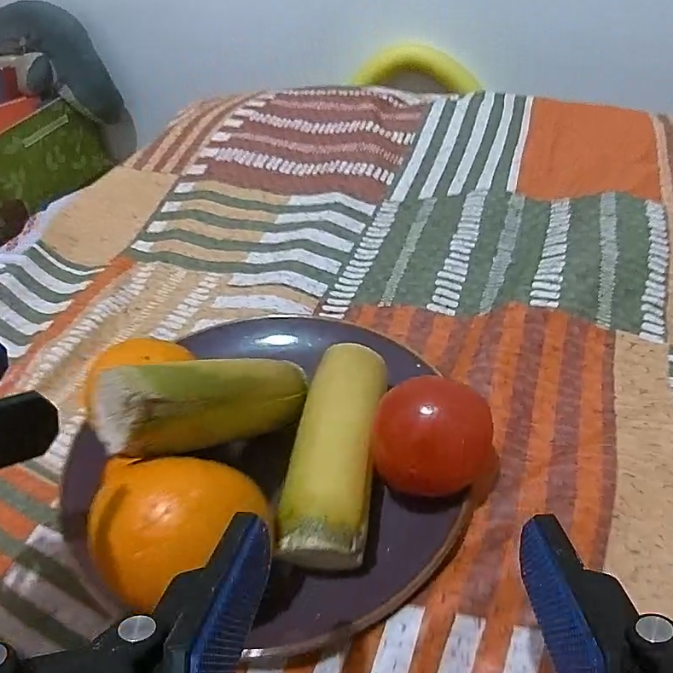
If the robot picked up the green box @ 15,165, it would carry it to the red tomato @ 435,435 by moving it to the right in the frame.
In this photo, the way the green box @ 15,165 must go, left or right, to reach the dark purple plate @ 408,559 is right.
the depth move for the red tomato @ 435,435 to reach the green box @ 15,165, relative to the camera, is farther
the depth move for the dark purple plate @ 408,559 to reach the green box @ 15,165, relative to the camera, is farther
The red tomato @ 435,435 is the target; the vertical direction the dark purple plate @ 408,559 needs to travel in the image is up.
